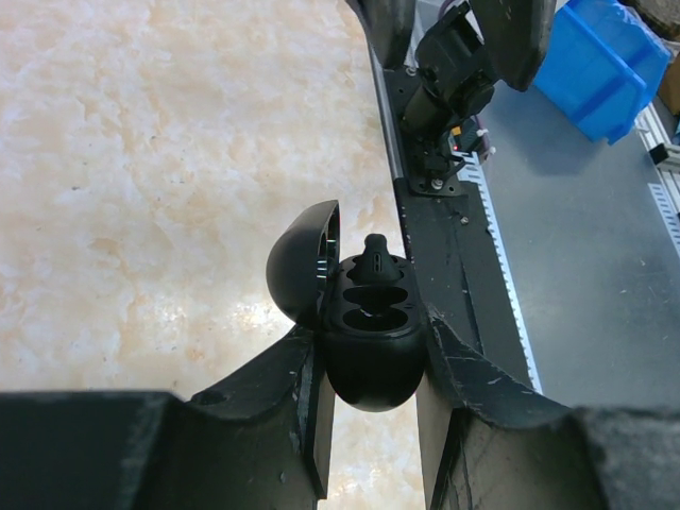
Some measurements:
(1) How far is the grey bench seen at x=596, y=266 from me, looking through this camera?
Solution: 57.7 cm.
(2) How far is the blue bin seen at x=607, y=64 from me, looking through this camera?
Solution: 60.6 cm.
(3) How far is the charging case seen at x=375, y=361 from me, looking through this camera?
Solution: 10.0 cm.
